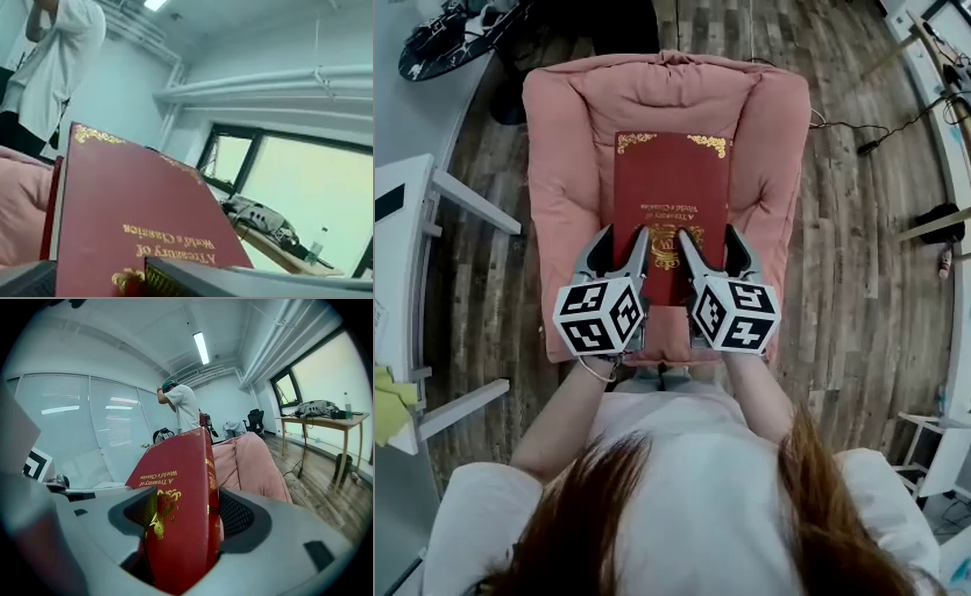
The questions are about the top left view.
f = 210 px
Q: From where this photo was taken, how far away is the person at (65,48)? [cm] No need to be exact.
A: Somewhere near 77 cm.
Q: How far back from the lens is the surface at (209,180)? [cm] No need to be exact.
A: 331 cm, roughly.
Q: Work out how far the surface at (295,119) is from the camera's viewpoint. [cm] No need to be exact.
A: The camera is 234 cm from the surface at (295,119).
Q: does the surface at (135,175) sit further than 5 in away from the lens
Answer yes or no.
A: yes
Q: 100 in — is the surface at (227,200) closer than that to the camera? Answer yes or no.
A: yes
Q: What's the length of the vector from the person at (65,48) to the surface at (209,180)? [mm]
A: My estimate is 2827 mm.
